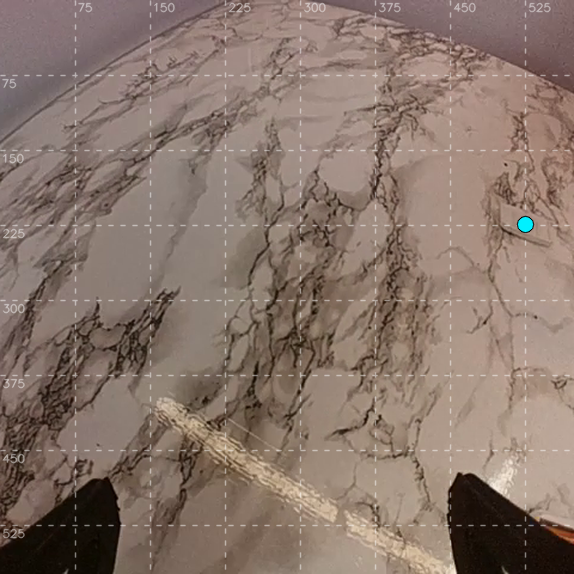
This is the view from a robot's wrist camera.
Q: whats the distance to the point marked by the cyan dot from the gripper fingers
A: 305 mm
